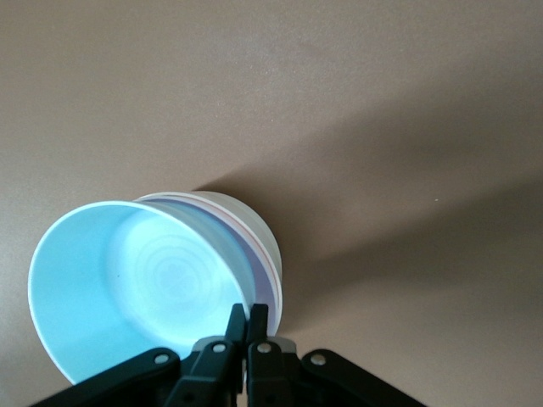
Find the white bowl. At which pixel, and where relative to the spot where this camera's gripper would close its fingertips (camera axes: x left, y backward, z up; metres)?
[247,219], offset (0.004, -0.026, 0.051)

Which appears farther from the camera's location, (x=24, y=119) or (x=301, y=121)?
(x=24, y=119)

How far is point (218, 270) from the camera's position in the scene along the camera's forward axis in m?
0.193

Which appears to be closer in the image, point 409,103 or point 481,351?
point 409,103

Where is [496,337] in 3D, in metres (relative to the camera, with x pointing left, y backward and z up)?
(-0.135, -0.196, -0.080)

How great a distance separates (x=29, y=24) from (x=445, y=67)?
26.5cm

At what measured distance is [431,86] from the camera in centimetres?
16.9

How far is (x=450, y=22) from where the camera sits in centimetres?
16.0

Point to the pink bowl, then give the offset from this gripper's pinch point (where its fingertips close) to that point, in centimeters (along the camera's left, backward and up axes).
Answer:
(256, 259), offset (-0.2, -0.3, 3.2)

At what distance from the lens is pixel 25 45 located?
0.227 m

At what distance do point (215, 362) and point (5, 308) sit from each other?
1.029 feet

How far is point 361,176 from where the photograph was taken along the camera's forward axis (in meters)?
0.192

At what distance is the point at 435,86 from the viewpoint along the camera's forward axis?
0.169 meters

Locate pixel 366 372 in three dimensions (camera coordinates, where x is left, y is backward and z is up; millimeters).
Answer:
(-29, -103, -53)

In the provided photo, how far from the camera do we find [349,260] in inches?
8.16

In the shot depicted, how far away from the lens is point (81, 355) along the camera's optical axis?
169mm

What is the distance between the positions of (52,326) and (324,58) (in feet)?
0.656

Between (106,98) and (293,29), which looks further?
(106,98)

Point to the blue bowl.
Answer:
(128, 281)

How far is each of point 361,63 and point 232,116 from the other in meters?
0.080
